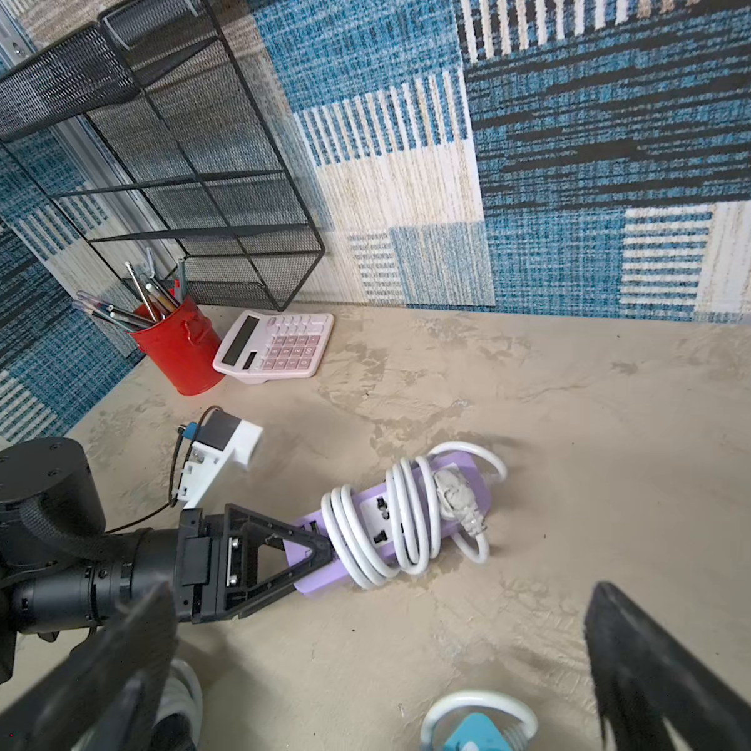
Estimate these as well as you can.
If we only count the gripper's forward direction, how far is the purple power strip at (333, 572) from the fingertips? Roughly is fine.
15 centimeters
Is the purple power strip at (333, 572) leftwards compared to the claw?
yep
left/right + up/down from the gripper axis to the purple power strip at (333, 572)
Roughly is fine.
4 centimeters left and 17 centimeters down
